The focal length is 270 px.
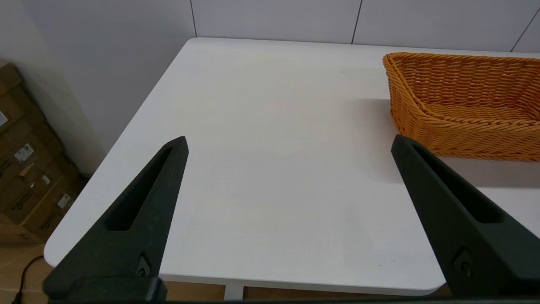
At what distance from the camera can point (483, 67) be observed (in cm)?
45.8

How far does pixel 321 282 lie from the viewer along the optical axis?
0.877 feet

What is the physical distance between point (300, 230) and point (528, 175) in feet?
1.15

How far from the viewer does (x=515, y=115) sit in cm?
47.7

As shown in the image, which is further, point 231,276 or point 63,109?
point 63,109

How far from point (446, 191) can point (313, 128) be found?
1.172ft

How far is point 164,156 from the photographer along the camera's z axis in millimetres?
103

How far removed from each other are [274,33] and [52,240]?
596 mm

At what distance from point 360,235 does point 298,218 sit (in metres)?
0.07

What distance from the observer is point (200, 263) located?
27.5 cm

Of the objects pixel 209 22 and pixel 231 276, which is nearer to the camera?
pixel 231 276

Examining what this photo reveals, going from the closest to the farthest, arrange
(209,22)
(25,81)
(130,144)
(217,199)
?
(217,199) → (130,144) → (209,22) → (25,81)

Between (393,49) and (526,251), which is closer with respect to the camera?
(526,251)

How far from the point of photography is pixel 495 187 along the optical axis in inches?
14.45

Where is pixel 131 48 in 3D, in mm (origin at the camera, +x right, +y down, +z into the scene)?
(-368, -277, 698)

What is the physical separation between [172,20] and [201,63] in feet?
0.56

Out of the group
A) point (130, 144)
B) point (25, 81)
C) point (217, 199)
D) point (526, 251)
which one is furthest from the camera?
point (25, 81)

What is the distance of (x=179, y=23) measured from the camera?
65.3 cm

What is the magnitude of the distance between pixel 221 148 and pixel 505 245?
0.35m

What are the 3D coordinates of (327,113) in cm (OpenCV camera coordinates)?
(9.2, -7.3, 47.1)

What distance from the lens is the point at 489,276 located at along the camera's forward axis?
68 millimetres

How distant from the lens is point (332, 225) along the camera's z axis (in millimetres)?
314

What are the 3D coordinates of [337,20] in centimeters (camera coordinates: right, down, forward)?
(15.1, -32.2, 64.3)
